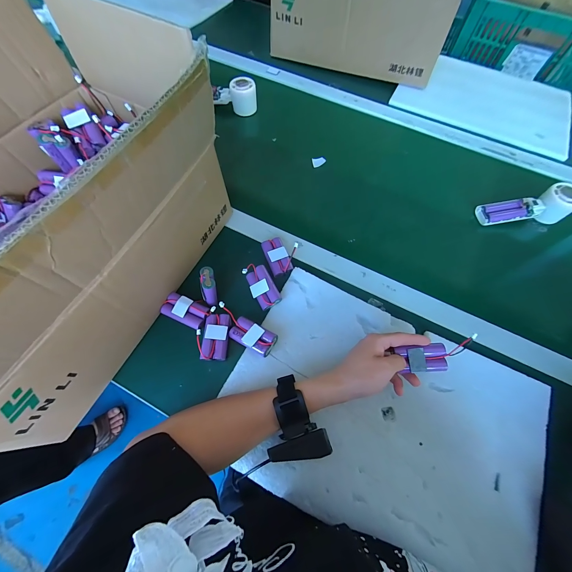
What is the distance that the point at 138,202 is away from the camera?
261mm

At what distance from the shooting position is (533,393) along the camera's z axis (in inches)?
14.49

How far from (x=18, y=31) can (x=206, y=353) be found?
445 mm

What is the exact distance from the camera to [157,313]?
0.40 m

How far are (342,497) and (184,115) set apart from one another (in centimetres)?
44.7

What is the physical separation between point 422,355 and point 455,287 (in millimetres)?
1065

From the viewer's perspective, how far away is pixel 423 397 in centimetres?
36.9

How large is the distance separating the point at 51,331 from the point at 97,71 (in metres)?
0.35

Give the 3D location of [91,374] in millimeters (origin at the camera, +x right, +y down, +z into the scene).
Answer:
(-234, 107, 321)

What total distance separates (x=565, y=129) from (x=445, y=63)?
0.33m

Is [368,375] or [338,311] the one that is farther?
[338,311]

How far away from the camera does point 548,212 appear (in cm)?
49.8

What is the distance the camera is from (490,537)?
306 millimetres

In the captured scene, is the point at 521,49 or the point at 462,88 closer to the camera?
the point at 462,88

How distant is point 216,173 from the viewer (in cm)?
38.2

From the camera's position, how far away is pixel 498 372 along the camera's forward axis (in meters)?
0.38

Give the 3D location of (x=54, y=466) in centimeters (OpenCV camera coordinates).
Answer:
(-68.1, 53.0, 78.6)

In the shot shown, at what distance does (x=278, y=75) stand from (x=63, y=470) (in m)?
1.29

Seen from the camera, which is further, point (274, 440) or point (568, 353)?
point (568, 353)

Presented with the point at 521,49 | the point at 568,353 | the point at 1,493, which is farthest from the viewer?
the point at 568,353

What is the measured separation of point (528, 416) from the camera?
358 mm

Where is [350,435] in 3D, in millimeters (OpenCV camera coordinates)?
(84, 192, 343)

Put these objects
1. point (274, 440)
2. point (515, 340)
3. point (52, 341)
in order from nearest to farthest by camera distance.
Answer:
point (52, 341) < point (274, 440) < point (515, 340)
